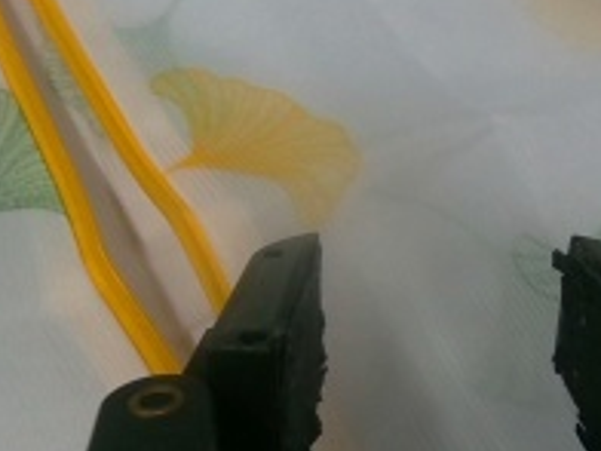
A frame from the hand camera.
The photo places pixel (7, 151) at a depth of 15.9 cm.
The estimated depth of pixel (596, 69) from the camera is 16.5 cm.
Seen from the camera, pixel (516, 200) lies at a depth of 15.1 cm.
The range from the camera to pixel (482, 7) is 17.3 cm.
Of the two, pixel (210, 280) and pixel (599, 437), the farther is pixel (210, 280).
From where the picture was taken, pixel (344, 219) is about 15.0 cm away.
